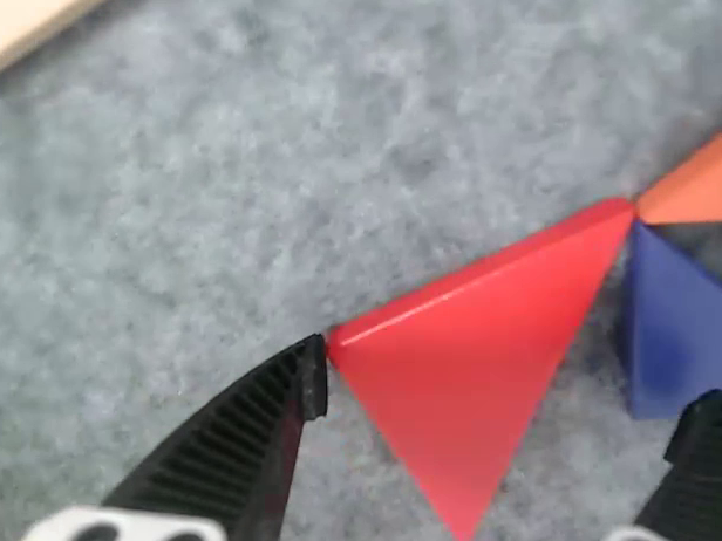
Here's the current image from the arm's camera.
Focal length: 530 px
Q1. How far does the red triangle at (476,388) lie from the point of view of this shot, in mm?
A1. 117 mm

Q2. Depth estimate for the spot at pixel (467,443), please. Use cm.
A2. 12.6 cm

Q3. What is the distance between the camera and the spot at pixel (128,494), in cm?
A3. 7.9 cm

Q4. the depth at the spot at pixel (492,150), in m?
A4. 0.104 m

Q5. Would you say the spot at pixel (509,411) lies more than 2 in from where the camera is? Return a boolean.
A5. true

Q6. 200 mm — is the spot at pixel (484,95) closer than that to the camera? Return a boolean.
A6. true

